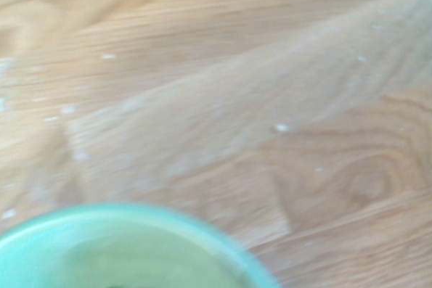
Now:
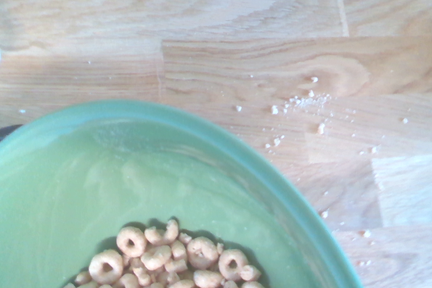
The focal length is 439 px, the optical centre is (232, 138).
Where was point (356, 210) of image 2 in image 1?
[50, 197]
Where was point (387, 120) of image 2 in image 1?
[84, 64]
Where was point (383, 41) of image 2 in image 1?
out of view
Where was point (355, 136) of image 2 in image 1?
[43, 100]
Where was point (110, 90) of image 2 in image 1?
out of view
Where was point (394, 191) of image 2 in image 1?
[100, 156]
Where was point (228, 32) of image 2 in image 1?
out of view
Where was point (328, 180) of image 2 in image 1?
[12, 167]
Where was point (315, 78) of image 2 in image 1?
out of view
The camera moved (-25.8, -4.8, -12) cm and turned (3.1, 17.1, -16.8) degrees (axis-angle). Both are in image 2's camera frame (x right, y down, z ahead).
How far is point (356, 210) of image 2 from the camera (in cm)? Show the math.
In image 1: (50, 197)
Lens distortion: small
With the camera's turn undone = (50, 197) rotated by (-3.1, -17.1, 16.8) degrees = (-148, 147)
Parallax in x = -148 − 356 = -504 px
Pixels from centre = -148 − 232 = -380 px
Depth = (focal length × move right − pixels from centre × move ahead) / parallax = (439 × (-25.8) − (-380) × (-12)) / (-504) = (-11326.2 − 4560) / (-504) = -15886.2 / (-504) = 31.5 cm
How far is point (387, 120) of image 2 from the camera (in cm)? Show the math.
In image 1: (84, 64)
Lens distortion: small
With the camera's turn undone = (84, 64) rotated by (-3.1, -17.1, 16.8) degrees = (-48, 12)
Parallax in x = -48 − 387 = -435 px
Pixels from centre = -48 − 232 = -280 px
Depth = (focal length × move right − pixels from centre × move ahead) / parallax = (439 × (-25.8) − (-280) × (-12)) / (-435) = (-11326.2 − 3360) / (-435) = -14686.2 / (-435) = 33.8 cm
